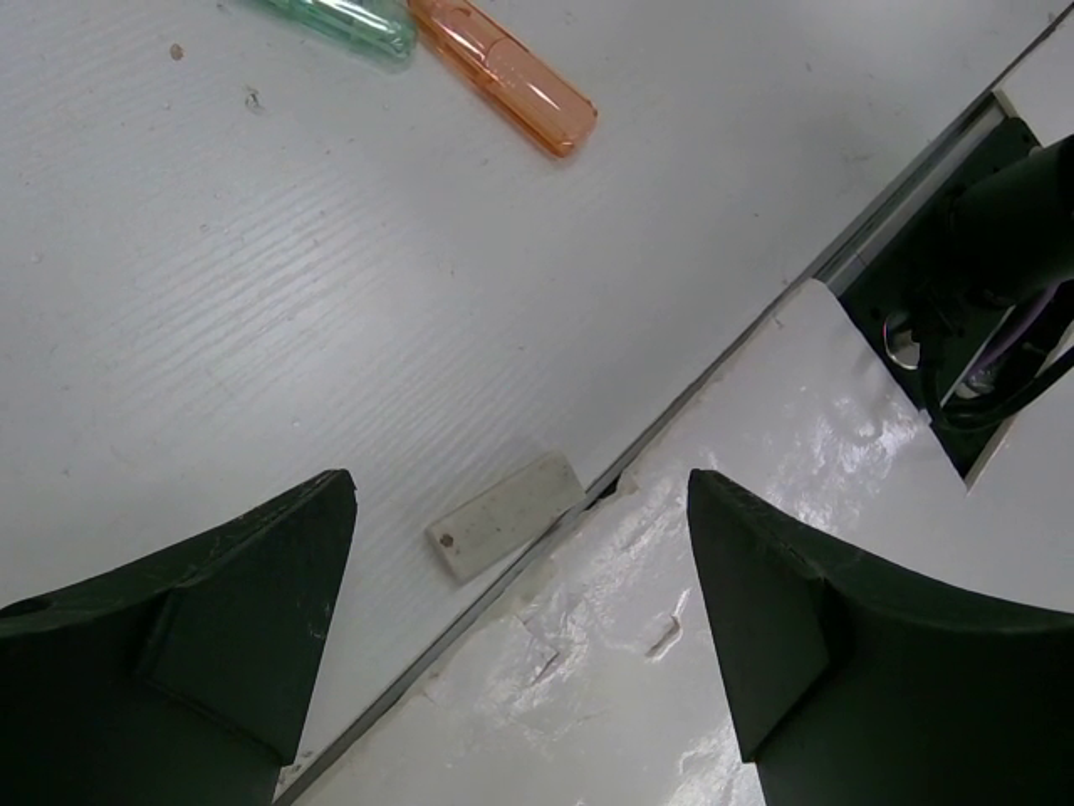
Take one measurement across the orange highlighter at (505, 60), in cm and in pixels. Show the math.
Real size ≈ 2.4 cm
Endpoints: (480, 90), (519, 44)
Size in pixels = √((519 − 480)² + (90 − 44)²) = 60 px
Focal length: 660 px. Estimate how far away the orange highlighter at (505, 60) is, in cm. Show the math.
Depth = focal length × real size ÷ size in pixels = 660 × 2.4 ÷ 60 = 26.4 cm
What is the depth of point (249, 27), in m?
0.229
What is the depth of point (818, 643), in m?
0.079
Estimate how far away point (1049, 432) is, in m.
0.351
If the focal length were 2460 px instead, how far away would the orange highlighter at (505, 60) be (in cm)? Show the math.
Depth = focal length × real size ÷ size in pixels = 2460 × 2.4 ÷ 60 = 98.4 cm
